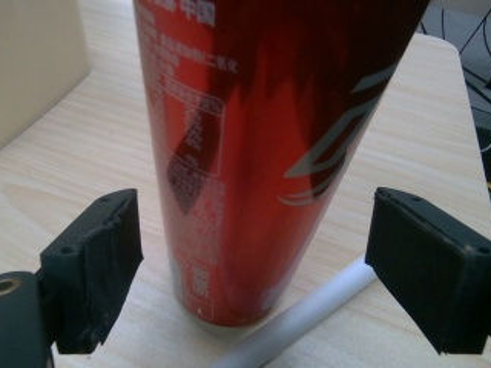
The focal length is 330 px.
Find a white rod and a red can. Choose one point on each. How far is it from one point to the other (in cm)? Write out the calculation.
White rod: pixel (275, 336), depth: about 14.1 cm
Red can: pixel (267, 72), depth: about 5.5 cm
Offset in the image plane: about 8.5 cm
Depth offset = 14.1 - 5.5 = 8.6 cm
Straight-line distance = sqrt(offset in the image plane^2 + depth offset^2) = sqrt(8.5^2 + 8.6^2) = 12.1 cm
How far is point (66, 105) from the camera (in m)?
0.243
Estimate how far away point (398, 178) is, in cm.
21.8
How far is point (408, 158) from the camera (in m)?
0.231
